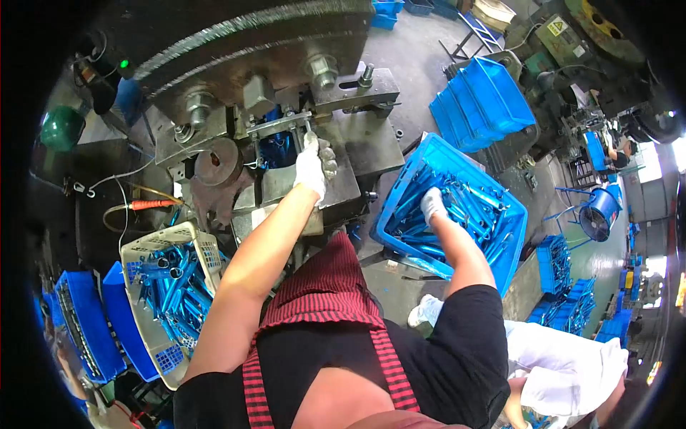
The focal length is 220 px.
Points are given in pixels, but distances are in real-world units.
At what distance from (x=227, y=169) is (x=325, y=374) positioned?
1.192 ft

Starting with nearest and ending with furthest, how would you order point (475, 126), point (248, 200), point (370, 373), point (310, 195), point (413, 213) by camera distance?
point (370, 373) < point (310, 195) < point (248, 200) < point (413, 213) < point (475, 126)

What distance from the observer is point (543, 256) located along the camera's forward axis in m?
1.344

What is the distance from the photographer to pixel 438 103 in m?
1.385

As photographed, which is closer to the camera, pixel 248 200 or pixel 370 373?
pixel 370 373

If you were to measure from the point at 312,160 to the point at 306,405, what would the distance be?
14.05 inches

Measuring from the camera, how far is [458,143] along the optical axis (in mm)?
1362

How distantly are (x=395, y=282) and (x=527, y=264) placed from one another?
3.846 feet

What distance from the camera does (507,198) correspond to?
633mm

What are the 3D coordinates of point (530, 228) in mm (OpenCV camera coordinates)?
(1746, 63, 1719)

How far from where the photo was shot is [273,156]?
3.910ft

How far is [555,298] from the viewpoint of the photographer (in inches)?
49.97

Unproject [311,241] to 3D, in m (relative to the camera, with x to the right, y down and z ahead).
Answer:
(-0.271, 0.112, 1.250)

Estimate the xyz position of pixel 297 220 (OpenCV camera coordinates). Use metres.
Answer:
(-0.099, -0.004, 0.347)

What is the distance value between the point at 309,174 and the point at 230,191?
172 mm

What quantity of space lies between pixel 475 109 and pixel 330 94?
1.107 metres

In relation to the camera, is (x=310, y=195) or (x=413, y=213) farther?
(x=413, y=213)

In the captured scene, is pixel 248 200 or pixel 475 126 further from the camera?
pixel 475 126

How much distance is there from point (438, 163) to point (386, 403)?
0.695m

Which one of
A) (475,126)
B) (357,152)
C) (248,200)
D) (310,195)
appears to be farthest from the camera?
(475,126)

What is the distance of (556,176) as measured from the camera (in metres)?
1.820

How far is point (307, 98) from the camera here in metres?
0.427

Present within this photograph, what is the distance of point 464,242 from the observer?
375mm
